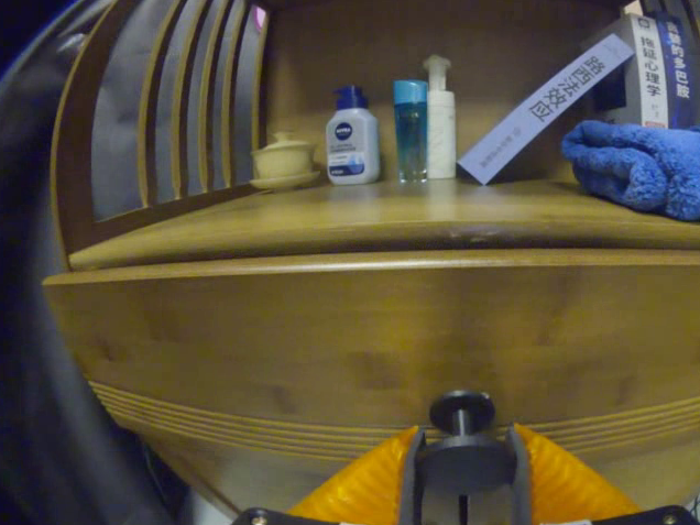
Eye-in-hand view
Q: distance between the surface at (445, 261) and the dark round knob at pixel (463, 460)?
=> 7.6 cm
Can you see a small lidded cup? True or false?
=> True
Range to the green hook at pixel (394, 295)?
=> Can't see any green hook
